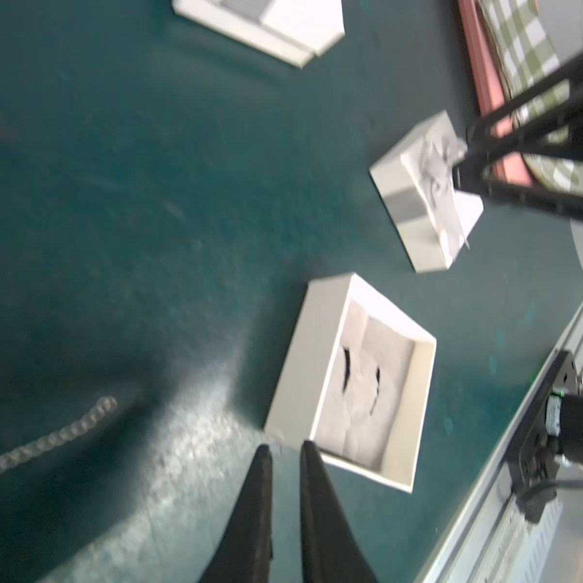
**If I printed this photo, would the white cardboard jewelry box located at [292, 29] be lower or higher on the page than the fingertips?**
higher

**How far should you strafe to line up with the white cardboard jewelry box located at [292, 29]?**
3 mm to the right

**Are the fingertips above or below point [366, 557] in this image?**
above

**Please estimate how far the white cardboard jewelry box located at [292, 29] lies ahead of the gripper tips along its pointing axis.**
124 mm

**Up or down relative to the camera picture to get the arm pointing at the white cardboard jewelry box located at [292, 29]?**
up

